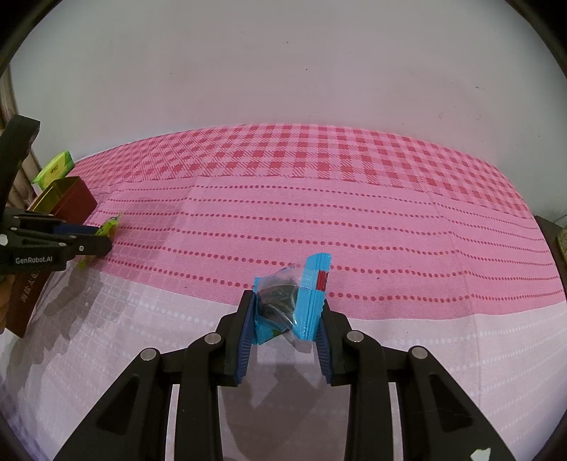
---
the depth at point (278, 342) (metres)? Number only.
0.112
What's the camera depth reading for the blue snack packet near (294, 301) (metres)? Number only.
0.100
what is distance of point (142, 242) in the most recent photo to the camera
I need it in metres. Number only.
0.167
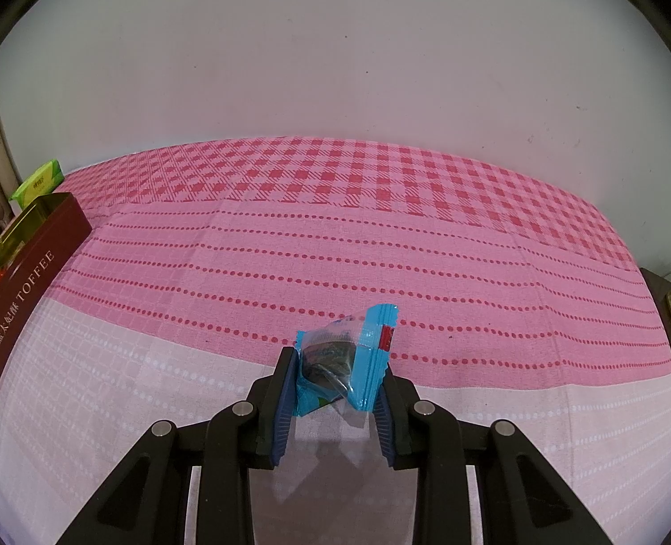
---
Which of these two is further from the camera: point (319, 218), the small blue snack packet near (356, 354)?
point (319, 218)
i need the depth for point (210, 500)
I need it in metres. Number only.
0.039
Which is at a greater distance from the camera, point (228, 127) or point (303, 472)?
point (228, 127)
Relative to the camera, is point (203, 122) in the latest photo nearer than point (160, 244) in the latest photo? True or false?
False.
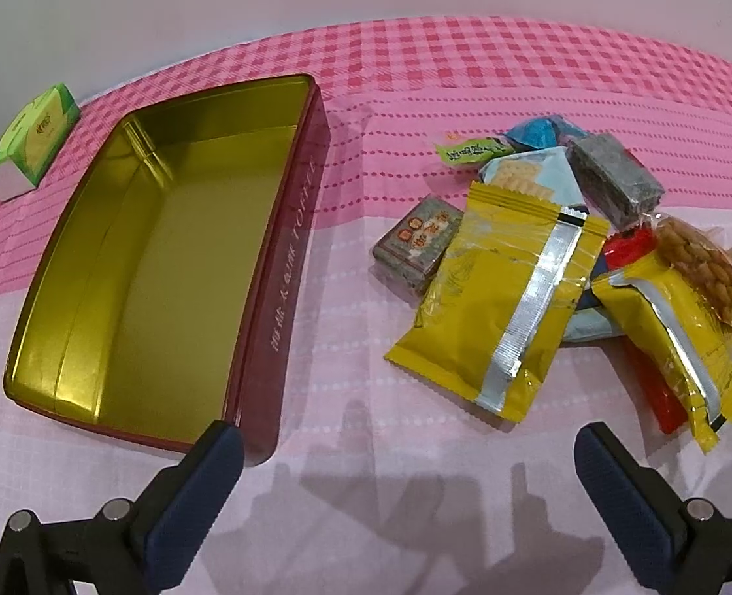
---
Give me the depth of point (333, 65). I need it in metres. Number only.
0.325
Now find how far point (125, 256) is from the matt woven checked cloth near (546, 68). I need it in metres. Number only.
0.380
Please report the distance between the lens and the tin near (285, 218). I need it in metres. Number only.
0.194
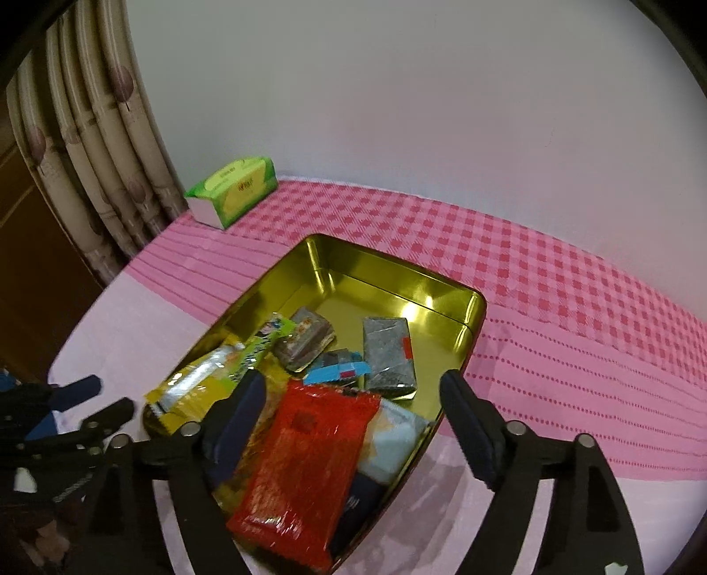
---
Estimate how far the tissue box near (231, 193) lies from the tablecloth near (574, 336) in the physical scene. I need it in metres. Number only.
0.470
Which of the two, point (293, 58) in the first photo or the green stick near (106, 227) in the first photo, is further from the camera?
point (293, 58) in the first photo
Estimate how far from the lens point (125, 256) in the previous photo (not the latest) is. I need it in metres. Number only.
0.255
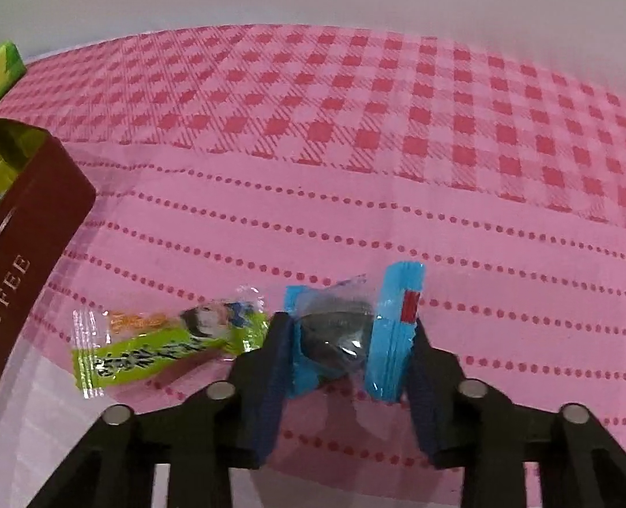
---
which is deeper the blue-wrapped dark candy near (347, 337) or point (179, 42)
point (179, 42)
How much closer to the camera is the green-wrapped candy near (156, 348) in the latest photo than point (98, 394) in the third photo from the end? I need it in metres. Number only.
0.108
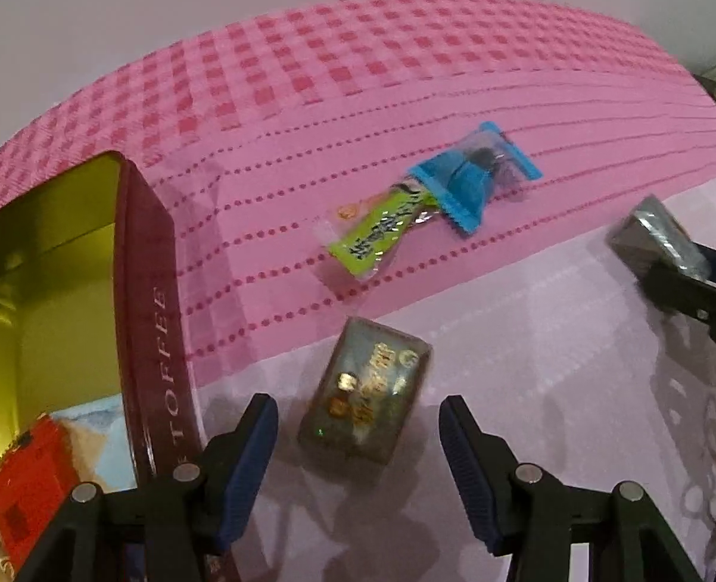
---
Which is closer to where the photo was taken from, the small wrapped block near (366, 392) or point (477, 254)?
small wrapped block near (366, 392)
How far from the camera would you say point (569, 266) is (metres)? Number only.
0.152
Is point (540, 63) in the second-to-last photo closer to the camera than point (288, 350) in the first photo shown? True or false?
False.
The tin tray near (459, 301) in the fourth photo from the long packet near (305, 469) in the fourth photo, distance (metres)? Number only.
0.165
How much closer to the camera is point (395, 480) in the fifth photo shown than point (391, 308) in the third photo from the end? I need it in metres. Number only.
0.150
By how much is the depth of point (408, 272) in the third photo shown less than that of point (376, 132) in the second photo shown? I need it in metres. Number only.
0.103
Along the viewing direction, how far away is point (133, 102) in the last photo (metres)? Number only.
0.202
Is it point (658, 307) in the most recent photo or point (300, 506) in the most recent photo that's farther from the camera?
point (658, 307) in the most recent photo
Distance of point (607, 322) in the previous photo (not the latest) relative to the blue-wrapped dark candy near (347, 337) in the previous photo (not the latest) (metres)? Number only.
0.108
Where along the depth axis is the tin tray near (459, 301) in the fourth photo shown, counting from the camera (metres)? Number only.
0.207
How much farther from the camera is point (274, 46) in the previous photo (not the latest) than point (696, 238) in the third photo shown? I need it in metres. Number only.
0.072
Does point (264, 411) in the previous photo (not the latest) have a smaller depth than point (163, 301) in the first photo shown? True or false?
True.
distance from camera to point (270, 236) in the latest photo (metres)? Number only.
0.157
